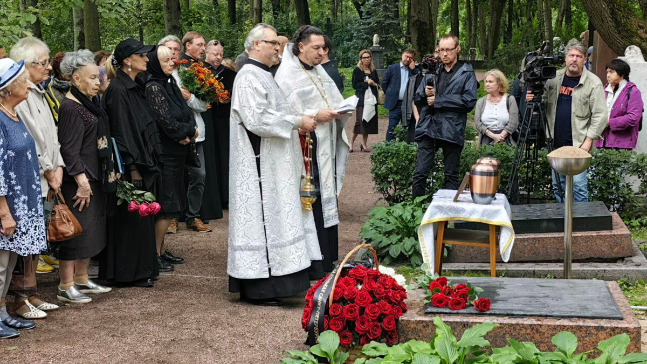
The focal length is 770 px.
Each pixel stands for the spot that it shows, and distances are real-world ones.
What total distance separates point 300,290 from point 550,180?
4.04 m

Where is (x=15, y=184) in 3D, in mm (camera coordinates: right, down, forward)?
(-2059, 18, 5113)

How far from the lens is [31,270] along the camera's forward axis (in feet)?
18.5

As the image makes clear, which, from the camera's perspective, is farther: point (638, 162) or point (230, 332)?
point (638, 162)

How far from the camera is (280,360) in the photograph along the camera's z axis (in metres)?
4.56

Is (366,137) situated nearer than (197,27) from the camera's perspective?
Yes

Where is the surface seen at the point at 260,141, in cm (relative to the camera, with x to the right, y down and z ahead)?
(-49, -32, 603)

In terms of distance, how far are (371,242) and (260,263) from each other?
199 cm

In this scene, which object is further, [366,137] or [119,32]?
[119,32]

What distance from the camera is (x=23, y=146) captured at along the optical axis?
518 centimetres

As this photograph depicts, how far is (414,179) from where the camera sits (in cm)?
837

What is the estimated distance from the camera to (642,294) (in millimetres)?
6383

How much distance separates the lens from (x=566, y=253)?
224 inches

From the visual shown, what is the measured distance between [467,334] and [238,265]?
2.43m

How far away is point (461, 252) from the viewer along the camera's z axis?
717 centimetres

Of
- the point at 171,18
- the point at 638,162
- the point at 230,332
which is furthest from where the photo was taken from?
the point at 171,18

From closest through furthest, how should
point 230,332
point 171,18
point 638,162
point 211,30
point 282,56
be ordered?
1. point 230,332
2. point 282,56
3. point 638,162
4. point 171,18
5. point 211,30

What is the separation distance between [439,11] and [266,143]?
51803 mm

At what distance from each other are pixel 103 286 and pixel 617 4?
25.2 ft

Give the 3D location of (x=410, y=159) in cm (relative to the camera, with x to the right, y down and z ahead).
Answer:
(102, -26, 905)

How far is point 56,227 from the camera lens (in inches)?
221

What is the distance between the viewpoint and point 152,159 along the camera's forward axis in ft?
22.2

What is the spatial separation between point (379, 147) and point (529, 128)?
191cm
